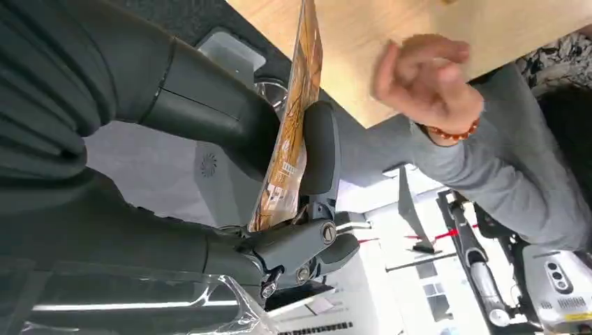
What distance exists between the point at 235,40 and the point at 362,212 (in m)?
5.17

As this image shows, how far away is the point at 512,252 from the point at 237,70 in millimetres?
1579

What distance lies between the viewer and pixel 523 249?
1415 mm

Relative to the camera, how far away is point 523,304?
1434mm

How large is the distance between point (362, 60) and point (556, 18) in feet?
0.85

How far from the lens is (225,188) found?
1039 millimetres

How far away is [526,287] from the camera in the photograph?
4.563 ft

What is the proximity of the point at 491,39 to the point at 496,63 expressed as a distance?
0.229 feet

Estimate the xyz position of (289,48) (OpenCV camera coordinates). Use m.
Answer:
(-0.008, -0.129, 0.321)

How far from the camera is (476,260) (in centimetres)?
156.1

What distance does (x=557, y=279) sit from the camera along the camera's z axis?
131.6cm

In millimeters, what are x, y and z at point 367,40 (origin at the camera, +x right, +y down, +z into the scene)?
(79, -145, 337)

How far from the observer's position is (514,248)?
4.843 ft

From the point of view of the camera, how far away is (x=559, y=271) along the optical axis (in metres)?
1.32
